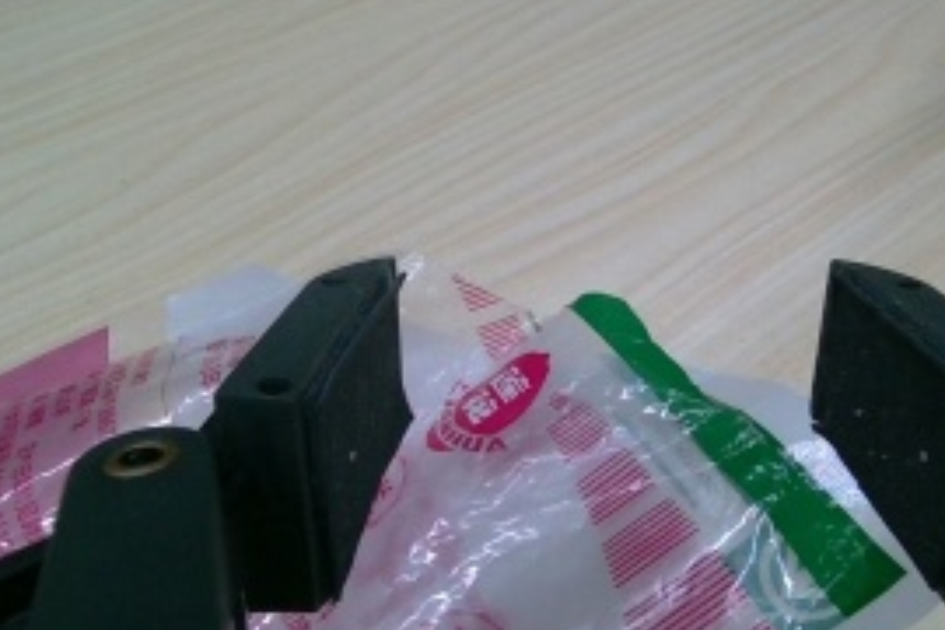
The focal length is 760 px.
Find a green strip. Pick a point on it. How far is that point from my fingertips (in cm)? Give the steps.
Where the fingertips would meet: pixel (627, 329), depth: about 11.2 cm
Green strip: pixel (852, 568), depth: about 12.1 cm
Forward = object depth - fingertip depth = 12.1 - 11.2 = 0.9 cm
Right of the fingertips: about 3.7 cm
Down from the fingertips: about 3.8 cm
Distance = sqrt(forward^2 + right^2 + down^2) = sqrt(0.9^2 + 3.7^2 + 3.8^2) = 5.4 cm
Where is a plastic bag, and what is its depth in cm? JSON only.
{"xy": [589, 593], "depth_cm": 12.3}
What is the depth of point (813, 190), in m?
0.242
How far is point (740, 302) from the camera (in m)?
0.214
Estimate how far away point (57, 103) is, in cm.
27.4
